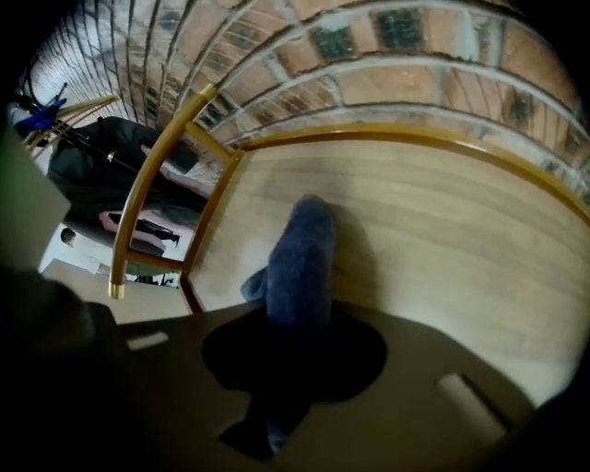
> I'm trying to tell which is farther from the camera, pixel 329,108 or pixel 387,209.
pixel 329,108
> Between pixel 320,177 and pixel 277,103, which is at greater depth?
pixel 277,103
> what depth is pixel 380,120 at
(Unit: metres)
roughly 0.144 m
> depth from camera for pixel 312,300
(Unit: metres)
roughly 0.064 m
> 0.03 m: is pixel 312,228 farther than that from the camera? Yes or no?
yes
> how far is it pixel 312,300 to pixel 320,177
(Unit: metres)
roughly 0.117 m
